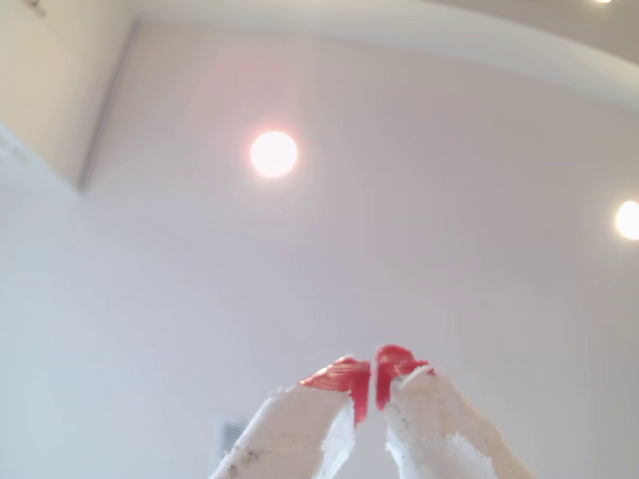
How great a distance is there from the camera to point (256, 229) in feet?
3.63

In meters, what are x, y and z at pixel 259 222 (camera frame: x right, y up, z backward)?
(-0.121, 0.034, -1.108)

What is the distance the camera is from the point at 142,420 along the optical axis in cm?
104.8

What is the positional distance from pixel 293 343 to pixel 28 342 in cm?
61.5

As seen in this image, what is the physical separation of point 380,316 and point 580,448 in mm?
585

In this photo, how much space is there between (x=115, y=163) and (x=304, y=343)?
0.56m

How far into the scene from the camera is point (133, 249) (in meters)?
1.10

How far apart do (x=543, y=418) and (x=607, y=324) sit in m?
0.27

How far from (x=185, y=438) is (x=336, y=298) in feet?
1.42

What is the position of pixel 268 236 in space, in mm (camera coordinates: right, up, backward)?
(-103, 7, -1105)

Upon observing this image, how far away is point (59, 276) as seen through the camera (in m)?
1.09

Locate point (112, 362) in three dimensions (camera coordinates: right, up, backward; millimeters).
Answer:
(-438, -259, -1064)

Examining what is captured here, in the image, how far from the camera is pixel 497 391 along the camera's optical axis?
1.07 metres

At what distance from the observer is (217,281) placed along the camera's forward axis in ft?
3.58

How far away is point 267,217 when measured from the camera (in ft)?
3.64

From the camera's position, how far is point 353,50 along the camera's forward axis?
1.17 m

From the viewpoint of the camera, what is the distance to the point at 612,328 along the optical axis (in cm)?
109.3

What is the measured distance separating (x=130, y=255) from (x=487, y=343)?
771mm
